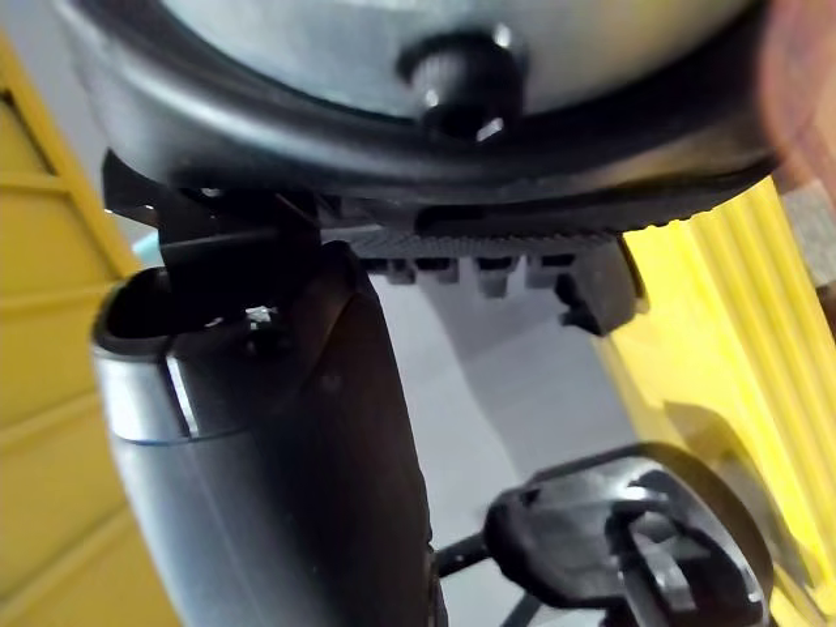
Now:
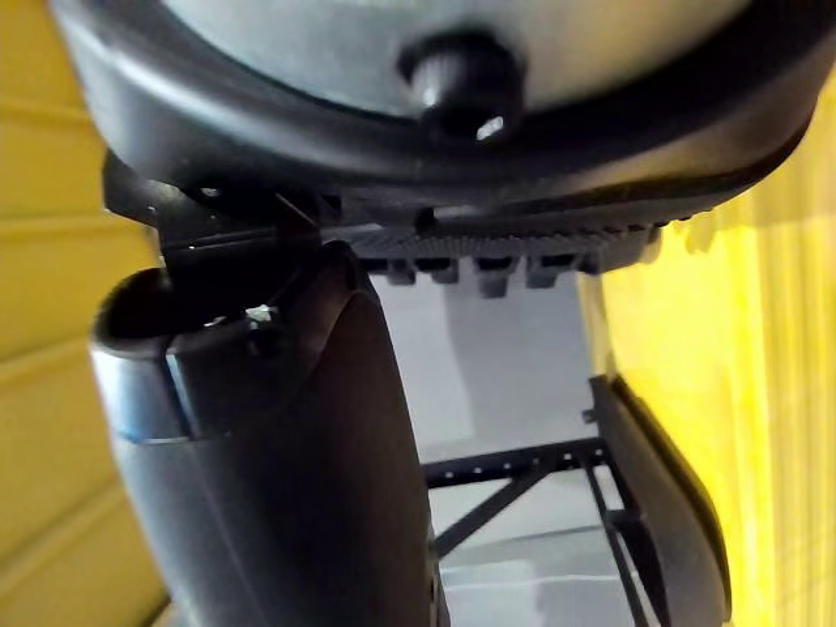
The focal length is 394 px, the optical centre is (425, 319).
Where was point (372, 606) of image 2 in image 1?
on the gripper
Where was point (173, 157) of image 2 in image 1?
on the gripper
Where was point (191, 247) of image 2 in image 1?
on the gripper
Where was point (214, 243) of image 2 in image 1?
on the gripper
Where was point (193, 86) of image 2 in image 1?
on the gripper
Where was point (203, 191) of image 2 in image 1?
on the gripper
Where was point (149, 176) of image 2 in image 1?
on the gripper
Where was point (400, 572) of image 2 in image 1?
on the gripper
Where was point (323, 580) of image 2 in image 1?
on the gripper
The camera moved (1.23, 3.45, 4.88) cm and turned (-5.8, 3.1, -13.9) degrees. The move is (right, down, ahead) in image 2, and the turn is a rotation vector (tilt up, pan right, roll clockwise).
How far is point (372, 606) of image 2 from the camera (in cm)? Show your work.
In image 1: it moves with the camera, so can't triangulate
Depth by eye ≈ 7.2 cm
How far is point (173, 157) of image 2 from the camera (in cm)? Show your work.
In image 1: it moves with the camera, so can't triangulate
Depth by eye ≈ 5.8 cm
